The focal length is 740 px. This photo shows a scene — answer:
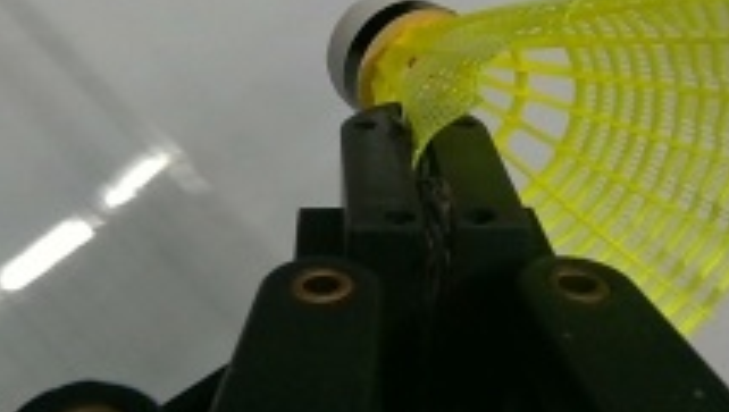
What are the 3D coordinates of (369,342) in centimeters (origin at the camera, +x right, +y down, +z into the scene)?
(0.0, 1.2, 6.7)

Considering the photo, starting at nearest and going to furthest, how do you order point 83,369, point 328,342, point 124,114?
point 328,342, point 83,369, point 124,114

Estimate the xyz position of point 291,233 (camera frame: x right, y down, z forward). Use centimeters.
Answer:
(-2.8, 1.0, 28.0)

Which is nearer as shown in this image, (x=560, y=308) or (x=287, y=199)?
(x=560, y=308)

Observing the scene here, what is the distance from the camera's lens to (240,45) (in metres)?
0.304

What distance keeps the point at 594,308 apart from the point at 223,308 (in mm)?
209

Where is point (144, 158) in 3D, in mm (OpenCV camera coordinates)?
(-85, -18, 281)

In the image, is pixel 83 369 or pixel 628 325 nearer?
pixel 628 325

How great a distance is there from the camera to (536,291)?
76 mm

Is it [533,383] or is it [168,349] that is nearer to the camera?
[533,383]

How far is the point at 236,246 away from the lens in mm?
276

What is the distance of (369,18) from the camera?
0.512ft

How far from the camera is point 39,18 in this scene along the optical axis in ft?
0.959

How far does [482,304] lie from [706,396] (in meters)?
0.027

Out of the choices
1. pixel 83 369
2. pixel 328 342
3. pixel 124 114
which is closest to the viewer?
pixel 328 342

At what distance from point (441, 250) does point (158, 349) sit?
0.198 metres

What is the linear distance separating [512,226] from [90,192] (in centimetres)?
22.4

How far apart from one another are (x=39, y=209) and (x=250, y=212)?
3.04 inches

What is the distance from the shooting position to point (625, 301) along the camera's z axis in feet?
0.246

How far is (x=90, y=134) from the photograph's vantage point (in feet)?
0.920

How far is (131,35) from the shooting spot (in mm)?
297

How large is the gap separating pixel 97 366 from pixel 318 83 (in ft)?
0.451

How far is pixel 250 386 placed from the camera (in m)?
0.062
